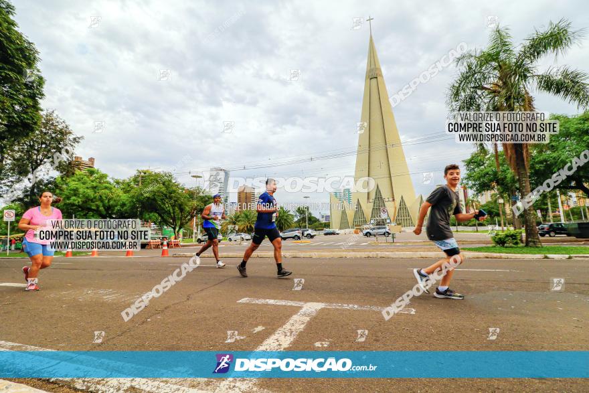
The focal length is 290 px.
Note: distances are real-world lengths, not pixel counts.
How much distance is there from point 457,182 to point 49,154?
27.7 metres

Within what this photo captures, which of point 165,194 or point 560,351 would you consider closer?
point 560,351

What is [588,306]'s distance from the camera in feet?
12.1

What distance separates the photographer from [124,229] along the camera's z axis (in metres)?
26.8

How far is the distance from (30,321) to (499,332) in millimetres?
5149

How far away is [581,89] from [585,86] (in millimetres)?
151

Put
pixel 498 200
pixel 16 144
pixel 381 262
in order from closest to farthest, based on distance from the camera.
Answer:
pixel 381 262 < pixel 16 144 < pixel 498 200

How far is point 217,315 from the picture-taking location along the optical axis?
347 cm

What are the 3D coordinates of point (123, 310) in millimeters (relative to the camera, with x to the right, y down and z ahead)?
(-2260, 1504, 3834)

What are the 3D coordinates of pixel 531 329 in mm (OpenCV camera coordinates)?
(2331, 1312, 2857)

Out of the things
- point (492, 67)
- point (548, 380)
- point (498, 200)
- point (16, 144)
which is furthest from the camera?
point (498, 200)

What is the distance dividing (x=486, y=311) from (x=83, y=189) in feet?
121

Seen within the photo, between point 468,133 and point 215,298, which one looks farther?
point 468,133

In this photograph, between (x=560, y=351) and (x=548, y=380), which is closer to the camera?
(x=548, y=380)

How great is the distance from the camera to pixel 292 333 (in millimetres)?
2803

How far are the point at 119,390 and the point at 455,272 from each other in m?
6.74

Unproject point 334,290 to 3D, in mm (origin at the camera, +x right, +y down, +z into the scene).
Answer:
(663, 1571, 4828)

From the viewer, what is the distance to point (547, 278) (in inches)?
225

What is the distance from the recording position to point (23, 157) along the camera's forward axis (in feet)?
69.7

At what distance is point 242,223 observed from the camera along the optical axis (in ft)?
179

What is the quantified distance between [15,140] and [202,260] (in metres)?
9.29

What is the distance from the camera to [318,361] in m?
2.26

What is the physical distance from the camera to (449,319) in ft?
10.5
